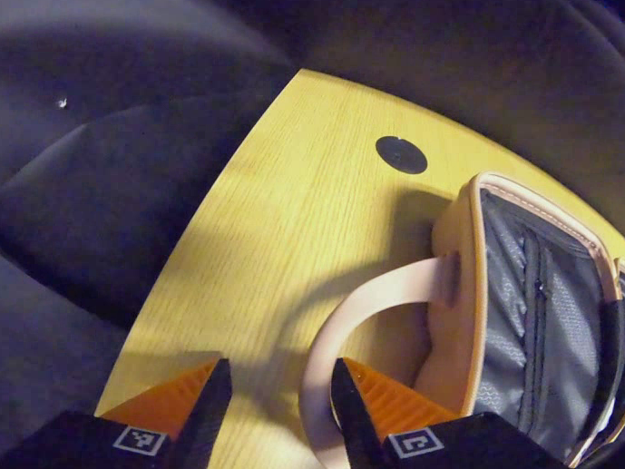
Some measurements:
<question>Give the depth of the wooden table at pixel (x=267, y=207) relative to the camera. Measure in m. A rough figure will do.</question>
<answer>0.22</answer>
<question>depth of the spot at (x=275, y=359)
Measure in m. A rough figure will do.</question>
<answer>0.16</answer>
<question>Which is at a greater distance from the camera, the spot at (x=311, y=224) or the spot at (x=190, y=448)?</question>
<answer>spot at (x=311, y=224)</answer>
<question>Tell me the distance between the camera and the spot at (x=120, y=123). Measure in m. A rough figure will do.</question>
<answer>0.31</answer>
